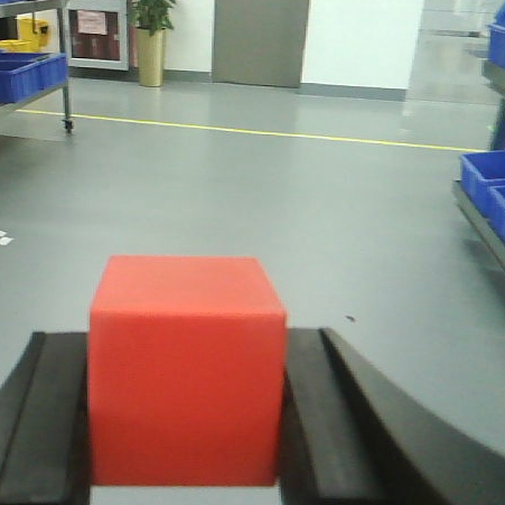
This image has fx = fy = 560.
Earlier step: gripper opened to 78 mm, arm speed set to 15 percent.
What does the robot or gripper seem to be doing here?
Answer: Holding a red block
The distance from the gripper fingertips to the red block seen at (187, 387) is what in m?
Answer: around 0.027m
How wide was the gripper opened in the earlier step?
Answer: The gripper was opened to 78 mm.
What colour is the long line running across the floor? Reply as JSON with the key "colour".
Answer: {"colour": "yellow"}
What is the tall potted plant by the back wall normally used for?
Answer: Decorating the room
